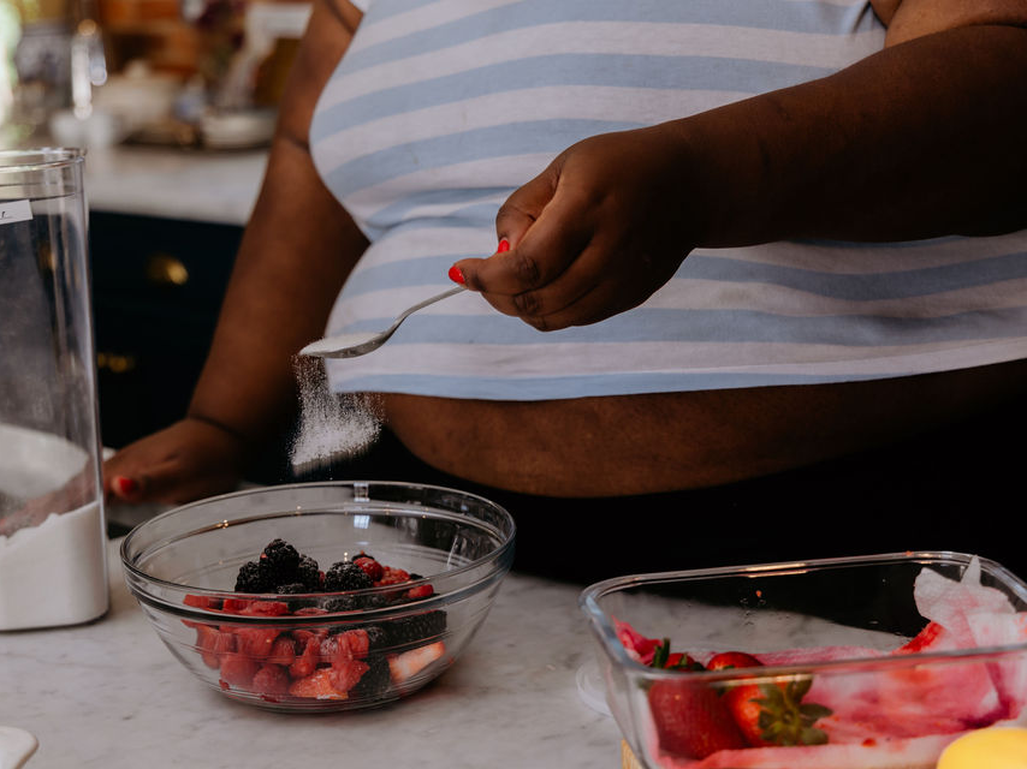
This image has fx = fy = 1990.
Q: How long is it, the glass mixing bowl @ column 316, row 625? Report lengths in centimetres. Round it.
A: Somewhere around 19 centimetres.
Q: What's the real length of the strawberry @ column 776, row 713, longest dimension? Report lengths in centimetres. Round it.
A: Maybe 5 centimetres.
Q: depth from camera for the glass canister
Report lengths in centimetres. Round it.
A: It's 116 centimetres away.
